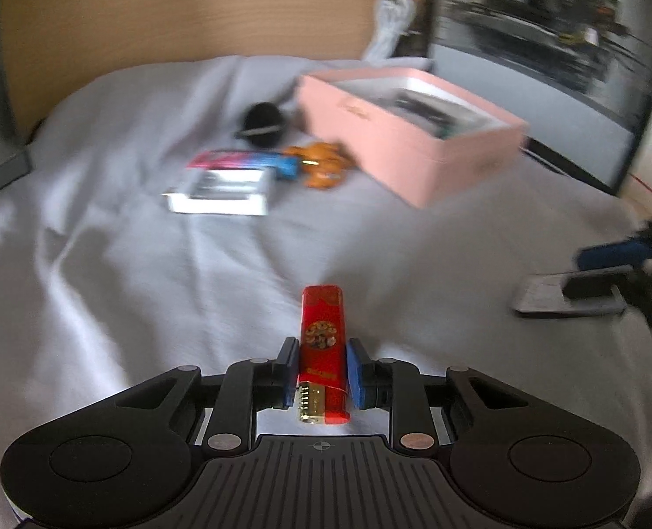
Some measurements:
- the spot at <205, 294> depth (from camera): 19.5 cm
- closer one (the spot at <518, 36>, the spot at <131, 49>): the spot at <131, 49>
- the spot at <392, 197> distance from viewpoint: 28.1 cm
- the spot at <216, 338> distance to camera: 17.4 cm
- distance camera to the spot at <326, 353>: 14.5 cm
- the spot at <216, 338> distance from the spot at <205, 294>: 3.4 cm
